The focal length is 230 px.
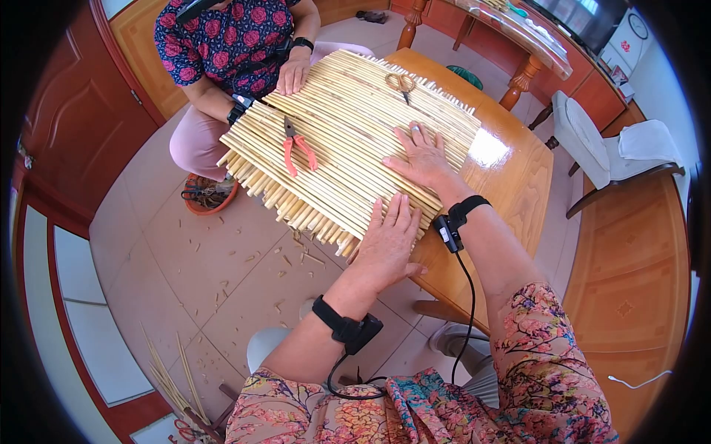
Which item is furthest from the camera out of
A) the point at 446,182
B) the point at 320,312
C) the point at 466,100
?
the point at 466,100

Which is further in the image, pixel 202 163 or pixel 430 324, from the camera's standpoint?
pixel 430 324

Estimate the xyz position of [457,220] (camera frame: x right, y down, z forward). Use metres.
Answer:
(0.152, 0.002, 0.324)

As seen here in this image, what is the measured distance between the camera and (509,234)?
0.254m

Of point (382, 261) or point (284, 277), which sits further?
point (284, 277)

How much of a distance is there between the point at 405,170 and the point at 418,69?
0.408 metres

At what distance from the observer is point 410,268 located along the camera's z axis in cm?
34.6

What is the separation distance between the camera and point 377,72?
0.510 meters

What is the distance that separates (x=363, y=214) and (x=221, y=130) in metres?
0.484

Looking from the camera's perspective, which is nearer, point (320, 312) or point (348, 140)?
point (320, 312)

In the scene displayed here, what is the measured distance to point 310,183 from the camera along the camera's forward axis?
1.279 ft

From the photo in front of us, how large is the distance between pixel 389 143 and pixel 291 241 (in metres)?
0.553

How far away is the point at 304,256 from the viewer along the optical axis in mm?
809

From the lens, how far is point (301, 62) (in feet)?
1.509

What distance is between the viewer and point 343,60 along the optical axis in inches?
20.57

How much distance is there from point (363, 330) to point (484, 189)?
14.95 inches

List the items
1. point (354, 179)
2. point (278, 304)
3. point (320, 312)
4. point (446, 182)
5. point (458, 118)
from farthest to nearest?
point (278, 304), point (458, 118), point (354, 179), point (446, 182), point (320, 312)

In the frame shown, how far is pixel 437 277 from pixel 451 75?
0.619 m

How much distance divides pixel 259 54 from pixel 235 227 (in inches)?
25.06

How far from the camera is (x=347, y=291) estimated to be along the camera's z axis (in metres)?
0.290

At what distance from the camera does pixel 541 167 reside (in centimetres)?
50.1

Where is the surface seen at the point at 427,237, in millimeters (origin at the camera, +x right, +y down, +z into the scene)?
(126, 34, 396)

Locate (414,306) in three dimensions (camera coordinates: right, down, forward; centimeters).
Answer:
(21.0, 32.0, 77.7)
